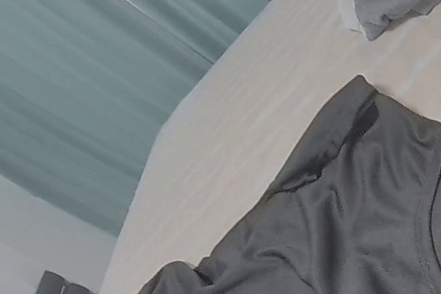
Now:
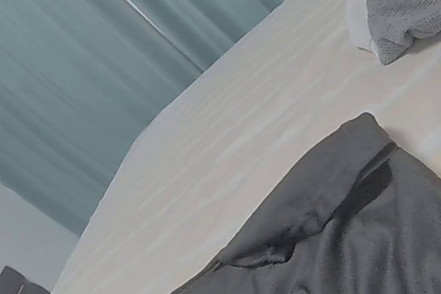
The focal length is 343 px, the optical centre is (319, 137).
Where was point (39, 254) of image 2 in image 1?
[76, 256]
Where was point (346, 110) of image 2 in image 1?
[346, 76]
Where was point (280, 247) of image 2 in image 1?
[312, 171]
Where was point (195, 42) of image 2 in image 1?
[202, 38]
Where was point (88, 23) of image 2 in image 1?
[99, 32]
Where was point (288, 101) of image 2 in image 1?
[301, 77]
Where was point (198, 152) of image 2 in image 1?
[231, 129]
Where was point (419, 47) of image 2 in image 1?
[393, 25]
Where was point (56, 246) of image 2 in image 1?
[91, 247]
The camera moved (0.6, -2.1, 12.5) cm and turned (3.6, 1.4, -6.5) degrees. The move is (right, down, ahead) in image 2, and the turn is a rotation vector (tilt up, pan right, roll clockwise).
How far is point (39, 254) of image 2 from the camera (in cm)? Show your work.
In image 1: (76, 256)
Lens distortion: too large to triangulate
Depth ≈ 179.1 cm
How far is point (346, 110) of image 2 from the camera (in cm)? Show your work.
In image 1: (346, 76)
Lens distortion: small
Without the rotation = (346, 76) rotated by (-3.6, -1.4, 6.5) degrees = (343, 101)
Parallax in y = 101 - 110 = -9 px, too small to triangulate
Depth ≈ 32.1 cm
